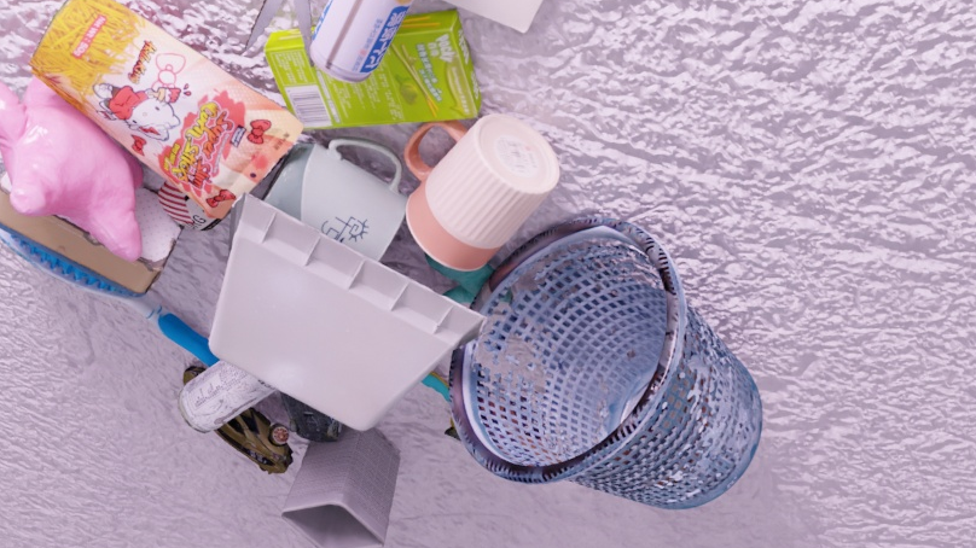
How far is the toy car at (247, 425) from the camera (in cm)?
122.9
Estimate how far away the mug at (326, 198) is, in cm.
93.2
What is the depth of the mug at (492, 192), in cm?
88.5
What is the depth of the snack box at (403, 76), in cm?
86.2
